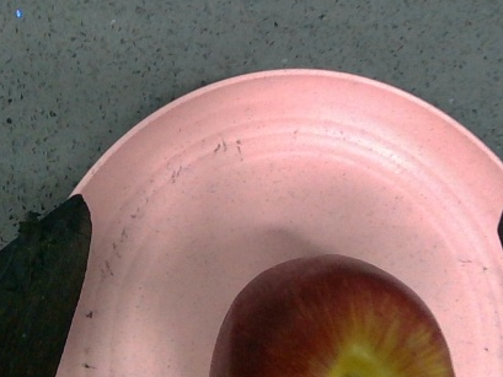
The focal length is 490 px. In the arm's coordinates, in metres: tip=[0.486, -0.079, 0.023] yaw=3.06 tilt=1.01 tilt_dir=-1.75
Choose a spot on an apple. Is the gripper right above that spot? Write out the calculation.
Apple: at (325, 332)
Going straight down, the gripper lands at: (219, 294)
Offset right in the picture ≈ 0.022 m
Offset up in the picture ≈ -0.018 m
Picture right, in the arm's axes = (cos(yaw), sin(yaw)) = (cos(3.06), sin(3.06)) = (-0.997, 0.082)
Picture up, in the arm's axes = (-sin(yaw), cos(yaw)) = (-0.082, -0.997)
Move = offset right × picture right + offset up × picture up = 0.022 × (-0.997, 0.082) + (-0.018) × (-0.082, -0.997) = (-0.020, 0.020) m
Target = tip + move = (0.486, -0.079) + (-0.020, 0.020) = (0.466, -0.059) m
Distance to move = √((-0.020)² + 0.020²) = 0.028 m
Lined up (within 0.02 m)? 0.028 ≥ 0.02, so no
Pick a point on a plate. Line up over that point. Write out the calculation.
Plate: at (265, 168)
Going straight down, the gripper lands at: (219, 294)
Offset right in the picture ≈ 0.018 m
Offset up in the picture ≈ 0.054 m
Picture right, in the arm's axes = (cos(yaw), sin(yaw)) = (cos(3.06), sin(3.06)) = (-0.997, 0.082)
Picture up, in the arm's axes = (-sin(yaw), cos(yaw)) = (-0.082, -0.997)
Move = offset right × picture right + offset up × picture up = 0.018 × (-0.997, 0.082) + 0.054 × (-0.082, -0.997) = (-0.022, -0.052) m
Target = tip + move = (0.486, -0.079) + (-0.022, -0.052) = (0.464, -0.131) m
Distance to move = √((-0.022)² + (-0.052)²) = 0.056 m
Lined up before the move (within 0.02 m)? 0.056 ≥ 0.02, so no
